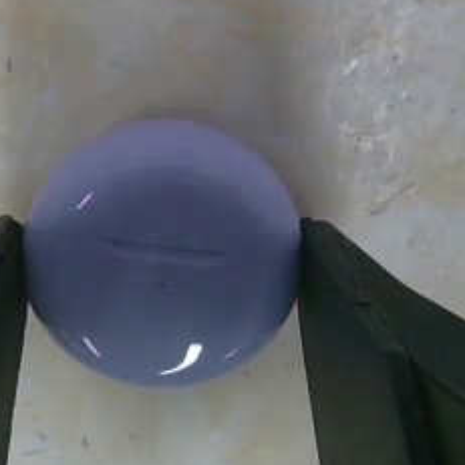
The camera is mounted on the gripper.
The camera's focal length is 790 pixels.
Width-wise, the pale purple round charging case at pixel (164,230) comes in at 46mm.
